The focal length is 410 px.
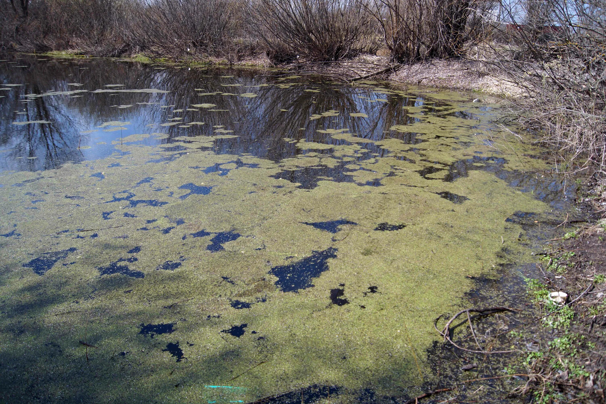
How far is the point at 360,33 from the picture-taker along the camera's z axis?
9.48 m

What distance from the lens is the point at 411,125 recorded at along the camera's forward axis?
4.77 metres

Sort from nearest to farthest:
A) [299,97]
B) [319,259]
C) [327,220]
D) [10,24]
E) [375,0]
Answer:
[319,259] → [327,220] → [299,97] → [375,0] → [10,24]

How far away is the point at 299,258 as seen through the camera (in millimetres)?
2186

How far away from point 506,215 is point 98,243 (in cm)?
248

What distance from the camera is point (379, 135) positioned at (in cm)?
443

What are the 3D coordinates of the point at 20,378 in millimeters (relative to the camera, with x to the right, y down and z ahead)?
(-988, 615, 1449)

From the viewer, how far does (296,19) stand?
9148mm

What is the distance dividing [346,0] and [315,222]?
25.0 feet

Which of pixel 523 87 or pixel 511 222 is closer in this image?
pixel 511 222

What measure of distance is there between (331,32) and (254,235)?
789cm

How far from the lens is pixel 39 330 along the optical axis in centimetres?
167

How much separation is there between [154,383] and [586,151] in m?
3.62

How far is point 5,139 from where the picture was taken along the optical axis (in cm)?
422

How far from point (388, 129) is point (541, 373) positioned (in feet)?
11.7

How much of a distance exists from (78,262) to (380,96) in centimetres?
539

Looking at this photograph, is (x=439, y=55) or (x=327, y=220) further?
(x=439, y=55)

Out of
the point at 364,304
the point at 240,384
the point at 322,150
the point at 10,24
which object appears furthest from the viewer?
the point at 10,24

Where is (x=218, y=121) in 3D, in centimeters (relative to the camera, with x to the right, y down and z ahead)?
(-101, -96, 494)

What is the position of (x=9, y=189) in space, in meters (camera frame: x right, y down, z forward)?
(-2.11, -0.09, 2.98)

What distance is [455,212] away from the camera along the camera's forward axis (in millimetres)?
2697

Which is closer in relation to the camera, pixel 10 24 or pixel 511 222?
pixel 511 222

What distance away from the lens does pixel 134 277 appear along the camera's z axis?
2.01m
